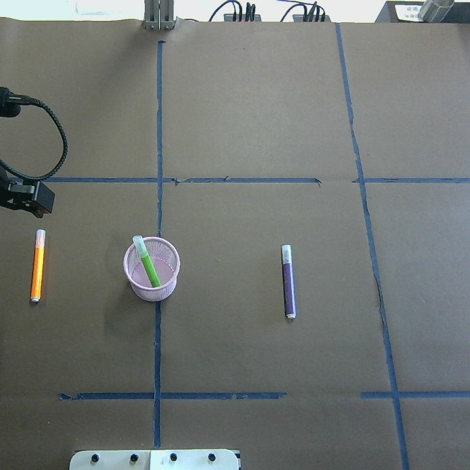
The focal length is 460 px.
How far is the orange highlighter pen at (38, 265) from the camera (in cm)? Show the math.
Actual size ≈ 13.7 cm
Opposite edges: (34, 302), (42, 228)
Size in pixels = √((42 - 34)² + (302 - 228)²) = 74 px
Distance from the camera = focal length · actual size / size in pixels = 460 · 13.7 / 74 = 85.2 cm
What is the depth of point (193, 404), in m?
0.75
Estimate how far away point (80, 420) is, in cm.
74.1
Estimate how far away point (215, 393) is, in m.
0.76
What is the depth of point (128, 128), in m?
0.94
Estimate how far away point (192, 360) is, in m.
0.78
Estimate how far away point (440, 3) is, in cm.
107.3
